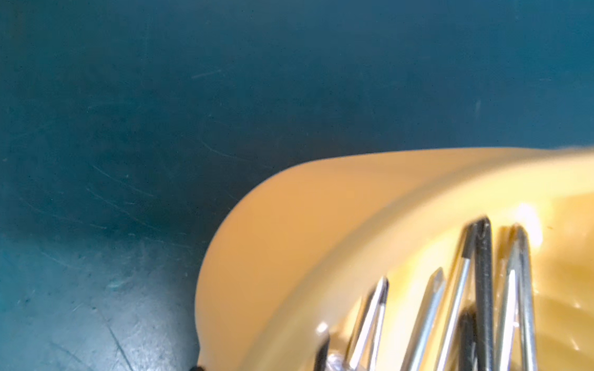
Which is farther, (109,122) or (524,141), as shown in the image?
(524,141)

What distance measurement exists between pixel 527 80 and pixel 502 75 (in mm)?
14

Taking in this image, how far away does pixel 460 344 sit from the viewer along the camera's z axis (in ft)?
0.54

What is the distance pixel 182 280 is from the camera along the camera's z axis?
0.451ft

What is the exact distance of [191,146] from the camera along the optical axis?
0.13 meters

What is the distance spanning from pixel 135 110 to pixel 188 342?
0.294 ft

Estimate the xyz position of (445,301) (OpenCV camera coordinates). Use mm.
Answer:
(56, 42, 161)

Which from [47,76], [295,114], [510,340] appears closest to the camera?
[47,76]

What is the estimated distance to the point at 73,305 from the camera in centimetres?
12.3

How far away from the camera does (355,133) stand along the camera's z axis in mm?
154

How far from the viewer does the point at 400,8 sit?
151mm

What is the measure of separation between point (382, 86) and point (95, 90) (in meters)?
0.11

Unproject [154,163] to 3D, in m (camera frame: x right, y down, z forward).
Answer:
(-0.054, -0.008, 0.125)

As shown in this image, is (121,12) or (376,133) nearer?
(121,12)

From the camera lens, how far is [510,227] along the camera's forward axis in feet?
0.52

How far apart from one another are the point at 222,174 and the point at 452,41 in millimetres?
112

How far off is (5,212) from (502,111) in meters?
0.21

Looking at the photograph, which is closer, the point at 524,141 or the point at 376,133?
the point at 376,133

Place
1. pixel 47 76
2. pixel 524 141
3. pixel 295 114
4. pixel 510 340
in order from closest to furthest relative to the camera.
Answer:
pixel 47 76, pixel 295 114, pixel 510 340, pixel 524 141

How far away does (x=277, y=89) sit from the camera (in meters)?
0.14

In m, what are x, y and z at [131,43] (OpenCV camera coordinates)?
(-0.059, -0.048, 0.114)

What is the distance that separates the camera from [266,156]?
14.1 cm

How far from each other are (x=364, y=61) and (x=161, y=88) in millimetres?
83
